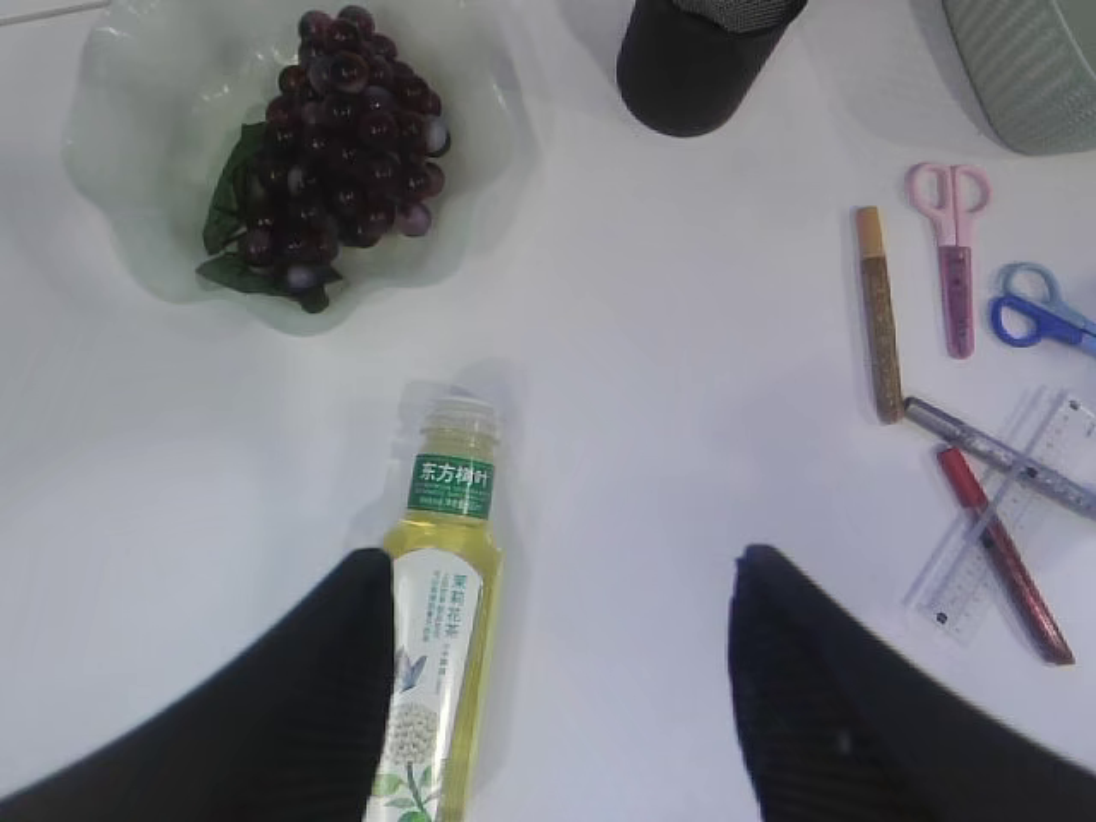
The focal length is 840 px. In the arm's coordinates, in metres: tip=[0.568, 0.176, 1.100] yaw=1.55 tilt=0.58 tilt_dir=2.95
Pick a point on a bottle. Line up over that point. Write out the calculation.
Bottle: pixel (440, 617)
Where the gripper would land: (486, 569)
Offset right in the image ≈ -0.021 m
Offset up in the image ≈ -0.021 m
Image right, in the arm's axes = (cos(yaw), sin(yaw)) = (cos(1.55), sin(1.55)) = (0.021, 1.000)
Image up, in the arm's axes = (-sin(yaw), cos(yaw)) = (-1.000, 0.021)
Move = offset right * image right + offset up * image up = -0.021 * (0.021, 1.000) + (-0.021) * (-1.000, 0.021) = (0.021, -0.021) m
Goal = tip + move = (0.568, 0.176) + (0.021, -0.021) = (0.589, 0.155) m
Length of the move = sqrt(0.021^2 + (-0.021)^2) = 0.030 m
Lined up already (within 0.02 m)? 0.030 >= 0.02, so no
